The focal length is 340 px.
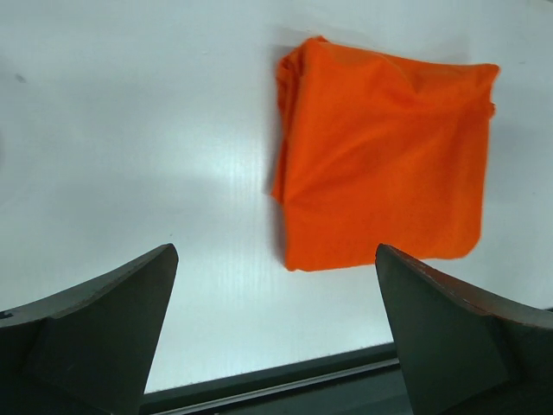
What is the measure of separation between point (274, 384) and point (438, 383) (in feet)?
0.995

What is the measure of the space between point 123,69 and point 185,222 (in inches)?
5.14

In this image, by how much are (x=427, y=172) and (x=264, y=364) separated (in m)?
0.263

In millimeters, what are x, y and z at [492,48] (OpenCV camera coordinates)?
(246, -189, 371)

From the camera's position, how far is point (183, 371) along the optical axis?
1.055 ft

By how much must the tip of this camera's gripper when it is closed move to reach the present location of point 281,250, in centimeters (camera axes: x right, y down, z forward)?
(0.9, 1.6, 18.4)

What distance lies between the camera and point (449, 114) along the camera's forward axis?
1.155ft

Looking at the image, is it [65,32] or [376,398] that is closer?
[65,32]

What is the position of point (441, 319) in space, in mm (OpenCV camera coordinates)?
(45, 27, 90)

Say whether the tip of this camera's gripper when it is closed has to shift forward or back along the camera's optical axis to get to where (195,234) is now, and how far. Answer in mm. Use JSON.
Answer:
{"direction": "forward", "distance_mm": 153}

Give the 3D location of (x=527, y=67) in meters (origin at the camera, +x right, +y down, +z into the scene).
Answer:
(0.302, -0.178, 0.392)

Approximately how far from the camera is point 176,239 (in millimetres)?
297

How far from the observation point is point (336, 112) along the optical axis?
310 millimetres

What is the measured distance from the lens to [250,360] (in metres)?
0.344

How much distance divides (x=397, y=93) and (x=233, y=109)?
158mm

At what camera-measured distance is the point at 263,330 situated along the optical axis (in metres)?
0.342

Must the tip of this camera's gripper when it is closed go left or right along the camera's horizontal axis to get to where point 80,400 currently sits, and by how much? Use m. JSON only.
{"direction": "left", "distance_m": 0.044}

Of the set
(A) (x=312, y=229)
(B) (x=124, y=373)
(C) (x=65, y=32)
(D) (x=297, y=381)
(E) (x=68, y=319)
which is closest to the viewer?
(E) (x=68, y=319)

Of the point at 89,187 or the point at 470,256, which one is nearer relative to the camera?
the point at 89,187

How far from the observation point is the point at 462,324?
7.9cm

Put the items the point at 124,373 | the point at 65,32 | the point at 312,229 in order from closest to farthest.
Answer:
the point at 124,373
the point at 65,32
the point at 312,229

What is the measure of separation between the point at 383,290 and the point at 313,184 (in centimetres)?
18.4

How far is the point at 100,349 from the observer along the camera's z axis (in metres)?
0.089

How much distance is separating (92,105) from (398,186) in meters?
0.287

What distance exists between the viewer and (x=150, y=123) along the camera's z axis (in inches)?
10.77

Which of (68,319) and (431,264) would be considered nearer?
(68,319)

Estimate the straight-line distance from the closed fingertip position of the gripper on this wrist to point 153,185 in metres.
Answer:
0.171
